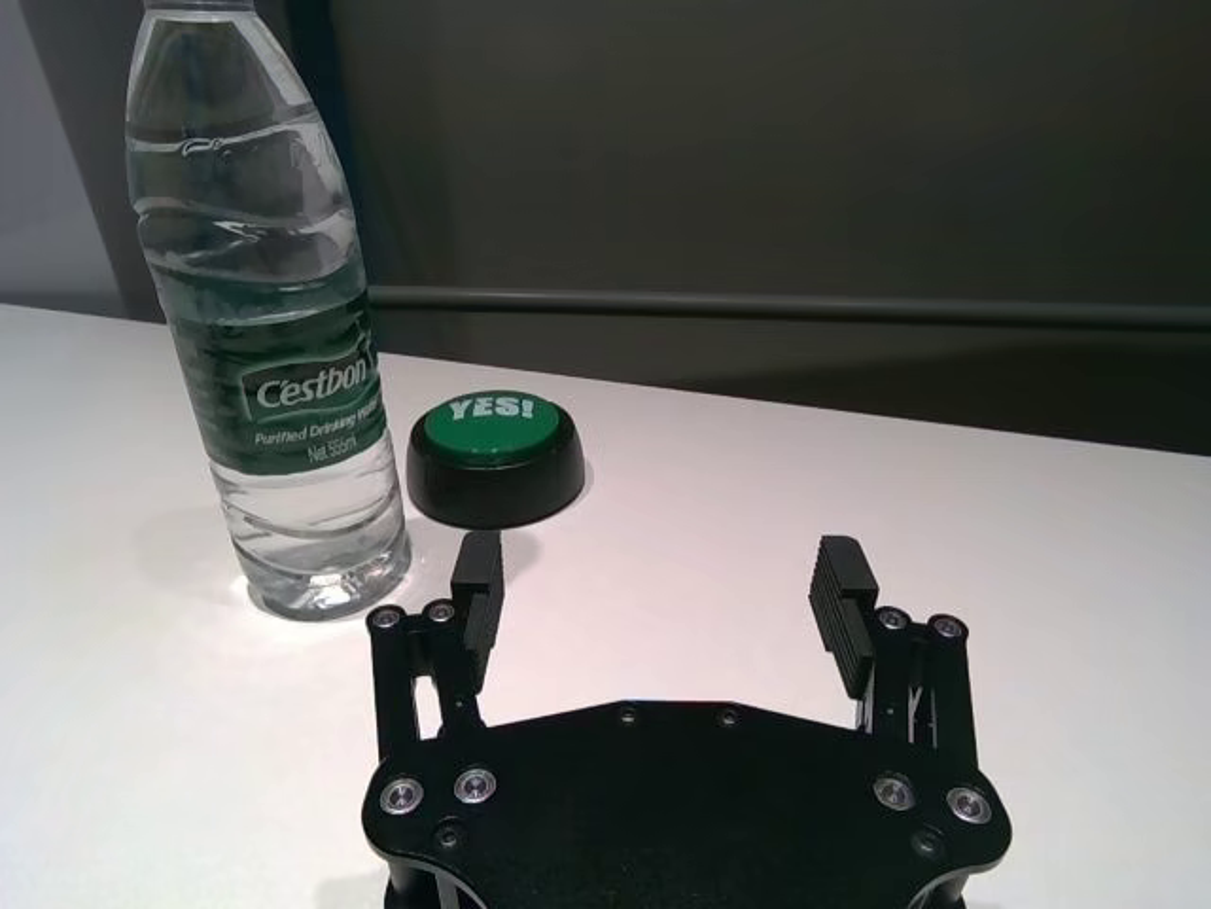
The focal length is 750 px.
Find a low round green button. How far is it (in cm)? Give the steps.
Position in the image: (494, 455)
Edge pixels: (407, 460), (583, 460)
Size in pixels = 583 - 407 = 176 px
Real size ~ 7.8 cm
Distance = focal length * real size / size in pixels = 750 * 7.8 / 176 = 33.2 cm
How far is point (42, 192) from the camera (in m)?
0.54
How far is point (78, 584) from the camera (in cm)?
30.0
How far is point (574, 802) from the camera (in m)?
0.10
